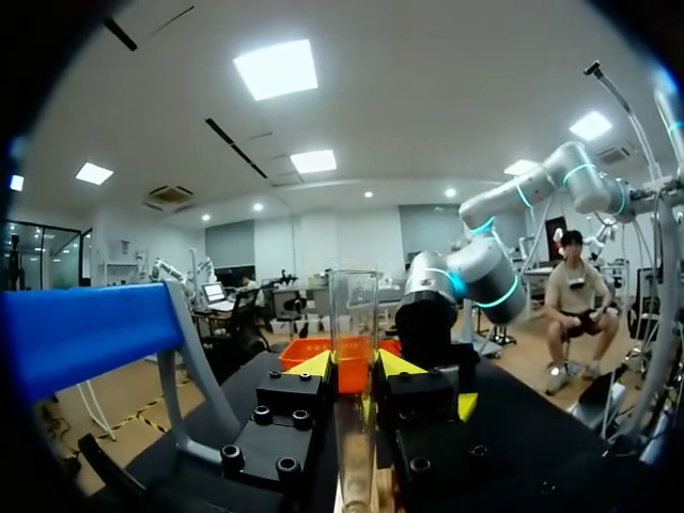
Can you tell how far the spot at pixel 254,88 is from the camera?
=> 1.3 m
In this picture, how far from the camera is the spot at pixel 242,259?
=> 5.4 m
I'd like to know how much farther the spot at pixel 405,169 is than the spot at pixel 196,314 from where the camera is.
=> 2.0 m
Need the closer of the spot at pixel 468,339 and the spot at pixel 206,429 to the camera.
=> The spot at pixel 206,429
What depth would a depth sensor at the camera report for the spot at pixel 285,197?
=> 4.1 m
